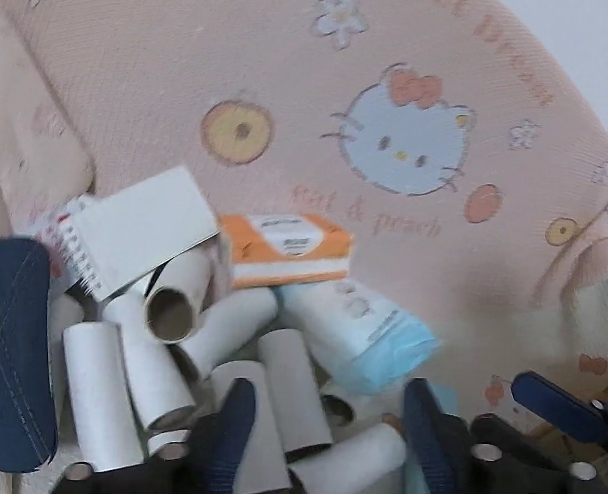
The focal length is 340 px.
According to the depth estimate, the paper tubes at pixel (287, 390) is 9.3 inches from the camera.
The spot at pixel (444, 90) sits 13.2 inches from the camera.
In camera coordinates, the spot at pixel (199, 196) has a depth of 11.6 inches.
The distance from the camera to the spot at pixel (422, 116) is 13.8 inches.
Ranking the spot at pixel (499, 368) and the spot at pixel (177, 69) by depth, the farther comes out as the spot at pixel (499, 368).
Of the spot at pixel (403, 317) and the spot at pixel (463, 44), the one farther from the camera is the spot at pixel (463, 44).
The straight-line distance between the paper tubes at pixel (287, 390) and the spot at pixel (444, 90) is 13.7 inches.
